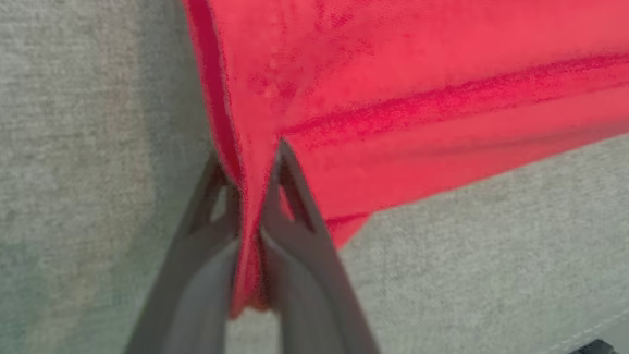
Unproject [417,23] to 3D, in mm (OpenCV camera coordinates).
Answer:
(26, -39, 135)

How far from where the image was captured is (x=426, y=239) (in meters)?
0.153

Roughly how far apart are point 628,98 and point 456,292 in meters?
0.093

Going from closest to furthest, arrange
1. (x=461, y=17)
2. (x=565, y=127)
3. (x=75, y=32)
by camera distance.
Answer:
(x=75, y=32) < (x=461, y=17) < (x=565, y=127)

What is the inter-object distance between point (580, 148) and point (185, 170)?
0.444ft

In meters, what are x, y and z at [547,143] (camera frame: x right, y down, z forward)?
(0.071, -0.011, 0.175)

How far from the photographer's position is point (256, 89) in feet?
0.341

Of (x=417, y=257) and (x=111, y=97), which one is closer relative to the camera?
(x=111, y=97)

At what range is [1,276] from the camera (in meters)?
0.096

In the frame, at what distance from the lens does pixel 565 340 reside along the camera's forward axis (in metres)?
0.194

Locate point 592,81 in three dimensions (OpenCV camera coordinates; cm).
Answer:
(9.0, -3.2, 18.5)

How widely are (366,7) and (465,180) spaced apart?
0.060 m

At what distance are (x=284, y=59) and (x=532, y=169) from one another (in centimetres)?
10.0

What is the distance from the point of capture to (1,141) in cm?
9.3

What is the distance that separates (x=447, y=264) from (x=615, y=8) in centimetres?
10.0

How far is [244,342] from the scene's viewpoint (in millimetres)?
125

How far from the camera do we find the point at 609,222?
200 mm

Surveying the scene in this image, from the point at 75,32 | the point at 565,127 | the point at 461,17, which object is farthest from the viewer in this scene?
the point at 565,127

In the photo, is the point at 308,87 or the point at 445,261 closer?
the point at 308,87

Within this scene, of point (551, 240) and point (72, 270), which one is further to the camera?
point (551, 240)

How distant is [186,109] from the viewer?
11.2 centimetres

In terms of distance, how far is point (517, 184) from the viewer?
17.1 cm

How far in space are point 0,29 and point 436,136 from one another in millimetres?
109
